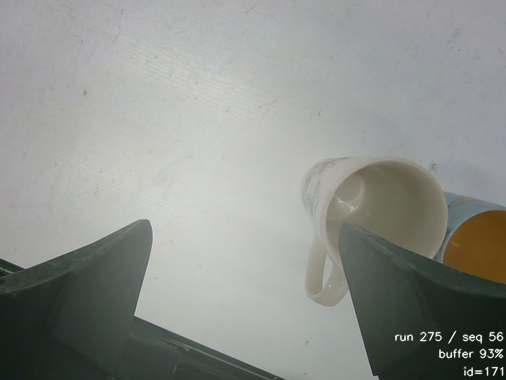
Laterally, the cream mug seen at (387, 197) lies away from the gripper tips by 5.3 inches to the right.
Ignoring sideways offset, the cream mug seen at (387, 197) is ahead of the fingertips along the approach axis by 4.2 inches.
